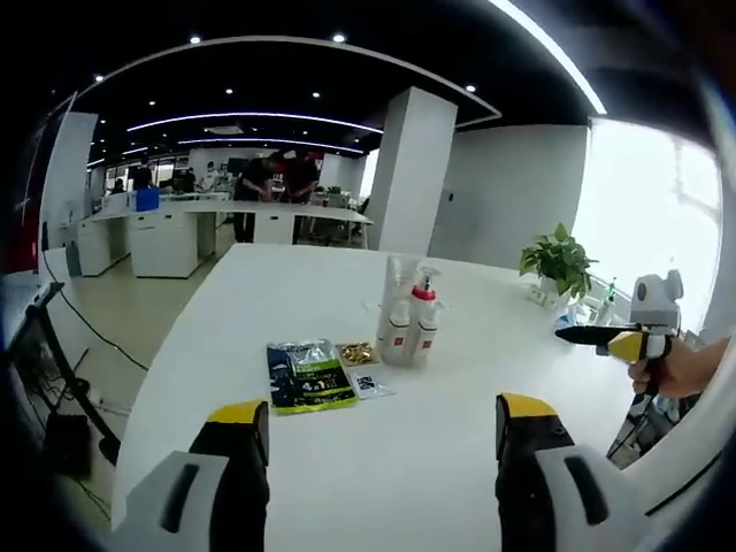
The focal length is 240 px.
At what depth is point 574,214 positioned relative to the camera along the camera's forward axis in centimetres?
176.0

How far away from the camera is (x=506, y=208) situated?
2.572m

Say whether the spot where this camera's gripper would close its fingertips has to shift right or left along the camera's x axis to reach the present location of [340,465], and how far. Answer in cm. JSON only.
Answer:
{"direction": "left", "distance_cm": 4.1}

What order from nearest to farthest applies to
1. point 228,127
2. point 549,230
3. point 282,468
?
point 282,468 → point 549,230 → point 228,127

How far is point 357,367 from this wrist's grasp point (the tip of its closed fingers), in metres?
0.281

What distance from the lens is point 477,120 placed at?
8.646 feet

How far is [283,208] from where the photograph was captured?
2.350m

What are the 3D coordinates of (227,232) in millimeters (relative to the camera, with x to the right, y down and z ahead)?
(-2836, -1098, 3802)

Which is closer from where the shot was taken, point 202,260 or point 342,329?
point 342,329

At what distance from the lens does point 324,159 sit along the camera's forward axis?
517.0 cm

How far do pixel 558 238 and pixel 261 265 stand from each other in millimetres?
1264

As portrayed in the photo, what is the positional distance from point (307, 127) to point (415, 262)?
6013 millimetres

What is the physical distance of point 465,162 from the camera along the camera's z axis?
3.184m

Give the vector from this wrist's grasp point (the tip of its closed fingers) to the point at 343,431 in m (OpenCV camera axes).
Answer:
(-0.043, 0.127, 0.145)

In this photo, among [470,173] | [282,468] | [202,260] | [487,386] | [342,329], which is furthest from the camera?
[470,173]

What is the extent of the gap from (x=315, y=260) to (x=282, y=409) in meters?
0.680

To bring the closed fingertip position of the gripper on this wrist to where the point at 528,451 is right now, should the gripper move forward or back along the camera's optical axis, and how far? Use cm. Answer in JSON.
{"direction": "back", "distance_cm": 6.7}

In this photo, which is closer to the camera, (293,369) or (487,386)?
(293,369)

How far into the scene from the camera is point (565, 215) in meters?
1.864

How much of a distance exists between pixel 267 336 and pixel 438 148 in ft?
9.563

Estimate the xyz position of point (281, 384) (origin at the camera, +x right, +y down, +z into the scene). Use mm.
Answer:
(-144, 136, 318)

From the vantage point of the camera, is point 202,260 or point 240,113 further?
point 240,113

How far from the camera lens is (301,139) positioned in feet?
16.659

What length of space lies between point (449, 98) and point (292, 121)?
3.773 metres

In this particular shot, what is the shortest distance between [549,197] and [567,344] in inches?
87.56

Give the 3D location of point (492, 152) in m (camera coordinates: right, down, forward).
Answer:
(1.562, -1.914, 2.674)

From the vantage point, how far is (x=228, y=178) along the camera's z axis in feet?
13.732
